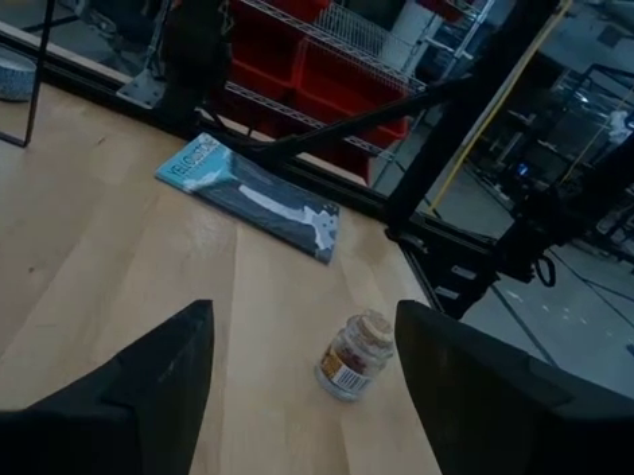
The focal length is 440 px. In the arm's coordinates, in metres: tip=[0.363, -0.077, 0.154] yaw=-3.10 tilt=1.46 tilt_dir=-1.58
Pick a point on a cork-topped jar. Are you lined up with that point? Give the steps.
Cork-topped jar: pixel (354, 355)
Where the gripper would land, going straight down: below the image
Error right in the image ≈ 0.107 m
Error up in the image ≈ 0.149 m
Image right, in the arm's axes = (cos(yaw), sin(yaw)) = (cos(-3.10), sin(-3.10)) = (-0.999, -0.042)
Image up, in the arm's axes = (-sin(yaw), cos(yaw)) = (0.042, -0.999)
Move = error right * image right + error up * image up = 0.107 * (-0.999, -0.042) + 0.149 * (0.042, -0.999) = (-0.101, -0.153) m
Goal = tip + move = (0.363, -0.077) + (-0.101, -0.153) = (0.262, -0.230) m
Distance to move = sqrt((-0.101)^2 + (-0.153)^2) = 0.183 m
Lined up (within 0.02 m)? 0.183 >= 0.02, so no
